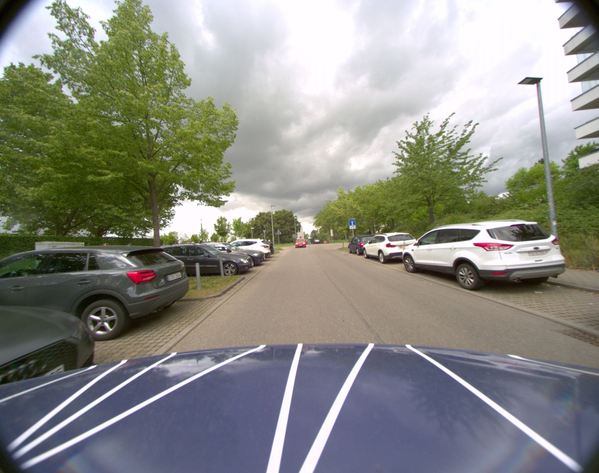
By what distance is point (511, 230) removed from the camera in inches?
187

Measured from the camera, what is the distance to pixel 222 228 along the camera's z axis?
102 ft

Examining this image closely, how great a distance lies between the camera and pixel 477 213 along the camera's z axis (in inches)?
504

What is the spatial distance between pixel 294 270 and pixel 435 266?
6.42 meters

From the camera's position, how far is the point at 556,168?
39300mm

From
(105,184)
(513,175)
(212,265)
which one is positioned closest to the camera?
(105,184)

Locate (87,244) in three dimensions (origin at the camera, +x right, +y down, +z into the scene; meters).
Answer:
(-14.46, 0.40, 14.26)

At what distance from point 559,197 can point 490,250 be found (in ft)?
22.6

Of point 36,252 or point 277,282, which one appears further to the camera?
point 36,252

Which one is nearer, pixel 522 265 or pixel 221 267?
pixel 522 265

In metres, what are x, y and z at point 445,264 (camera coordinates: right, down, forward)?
(4.15, 0.72, 6.03)

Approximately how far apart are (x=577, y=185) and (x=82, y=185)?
1519 cm

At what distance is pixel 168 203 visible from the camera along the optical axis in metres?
7.84

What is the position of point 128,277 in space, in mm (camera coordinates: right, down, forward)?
(-2833, 629, 3465)

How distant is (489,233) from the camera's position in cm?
490

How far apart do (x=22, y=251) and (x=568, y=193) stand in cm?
2539

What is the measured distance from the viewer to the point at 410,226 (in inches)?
723

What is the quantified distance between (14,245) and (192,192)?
13214mm

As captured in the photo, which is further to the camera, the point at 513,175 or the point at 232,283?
the point at 513,175

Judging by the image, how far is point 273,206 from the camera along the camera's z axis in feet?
93.4

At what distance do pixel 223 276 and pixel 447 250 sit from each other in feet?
26.1

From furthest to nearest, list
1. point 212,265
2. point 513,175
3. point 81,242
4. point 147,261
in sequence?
point 513,175
point 81,242
point 212,265
point 147,261

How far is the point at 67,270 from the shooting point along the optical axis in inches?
143
